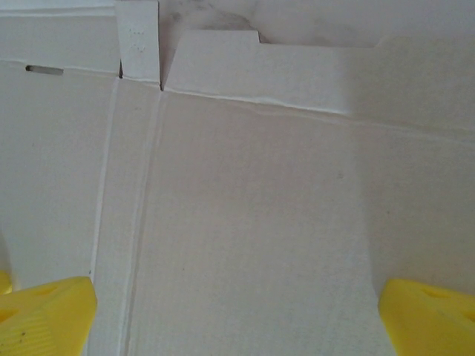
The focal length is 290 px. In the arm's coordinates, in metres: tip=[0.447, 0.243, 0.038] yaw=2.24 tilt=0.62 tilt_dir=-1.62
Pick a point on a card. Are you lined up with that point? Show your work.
Card: at (260, 215)
Going straight down, the gripper lands at: (267, 271)
Offset right in the picture ≈ -0.003 m
Offset up in the picture ≈ 0.022 m
Picture right, in the arm's axes = (cos(yaw), sin(yaw)) = (cos(2.24), sin(2.24)) = (-0.620, 0.784)
Picture up, in the arm's axes = (-sin(yaw), cos(yaw)) = (-0.784, -0.620)
Move = offset right * picture right + offset up * picture up = -0.003 * (-0.620, 0.784) + 0.022 * (-0.784, -0.620) = (-0.015, -0.016) m
Goal = tip + move = (0.447, 0.243) + (-0.015, -0.016) = (0.432, 0.227) m
Distance to move = sqrt((-0.015)^2 + (-0.016)^2) = 0.022 m
Lined up (within 0.02 m)? 0.022 >= 0.02, so no
